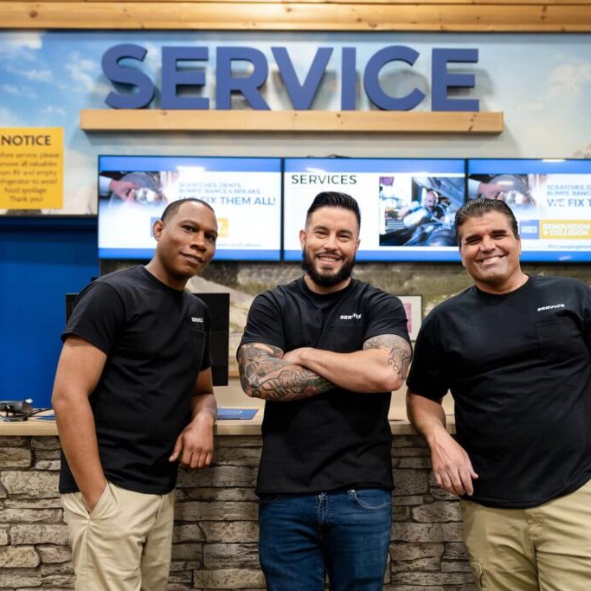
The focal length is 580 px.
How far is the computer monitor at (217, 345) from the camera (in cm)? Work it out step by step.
Edges: (214, 292), (214, 386)
Real size ≈ 39.8 cm
Apparent size = 386 − 292 = 94 px
Distance = focal length × real size ÷ apparent size = 580 × 39.8 ÷ 94 = 245.6 cm
